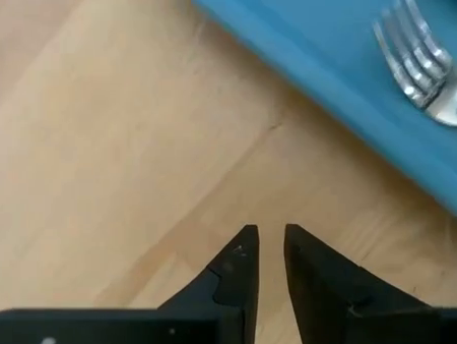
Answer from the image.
Query: How far must I translate sideways so my jaws align with the rectangular light-blue plastic tray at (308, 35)?
Result: 1.5cm right
Query: Can you tell how far the fork at (444, 91) is from the camera?
Result: Around 12.2cm
Query: Robot, how far forward along the tool axis is the rectangular light-blue plastic tray from your fingertips?
Result: Around 4.2cm
Query: For alignment with the fork at (444, 91), how should the TCP move sideways and vertically in the tool frame?
Result: 6.5cm right / 4.7cm up
Query: I want to point straight at the rectangular light-blue plastic tray. In my camera view, up or down?
Result: Up
